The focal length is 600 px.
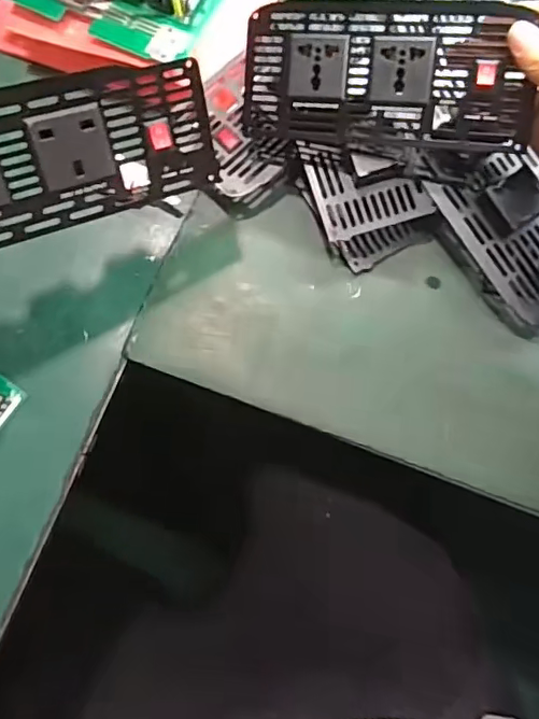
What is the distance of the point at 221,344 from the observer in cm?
44.2

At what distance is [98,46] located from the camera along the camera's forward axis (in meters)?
0.43

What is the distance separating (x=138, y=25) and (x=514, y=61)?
27.1 cm

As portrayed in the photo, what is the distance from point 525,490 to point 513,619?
0.30 metres

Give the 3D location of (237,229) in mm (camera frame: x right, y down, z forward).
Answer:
(-25, -103, 454)

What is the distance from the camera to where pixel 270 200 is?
459mm

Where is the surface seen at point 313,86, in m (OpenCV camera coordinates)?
(0.030, -0.186, 0.382)

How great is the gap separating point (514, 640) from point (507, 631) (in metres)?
0.01

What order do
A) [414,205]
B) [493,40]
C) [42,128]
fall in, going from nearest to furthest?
[42,128] < [493,40] < [414,205]

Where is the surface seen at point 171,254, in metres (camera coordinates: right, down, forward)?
(-0.074, -0.083, 0.450)

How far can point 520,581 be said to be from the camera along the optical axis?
2.141 ft

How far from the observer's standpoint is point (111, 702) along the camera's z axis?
0.60 m

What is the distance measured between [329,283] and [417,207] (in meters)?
0.09

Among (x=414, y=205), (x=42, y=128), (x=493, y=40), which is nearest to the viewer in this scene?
(x=42, y=128)

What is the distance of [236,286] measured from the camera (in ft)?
1.46

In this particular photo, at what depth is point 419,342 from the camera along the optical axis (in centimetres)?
44.0

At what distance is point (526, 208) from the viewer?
0.41m

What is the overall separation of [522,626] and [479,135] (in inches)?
20.02

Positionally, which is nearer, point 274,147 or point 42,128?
point 42,128

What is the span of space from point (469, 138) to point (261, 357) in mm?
208

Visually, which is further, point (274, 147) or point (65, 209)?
point (274, 147)

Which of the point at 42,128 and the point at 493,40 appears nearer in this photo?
the point at 42,128

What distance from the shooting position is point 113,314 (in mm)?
447
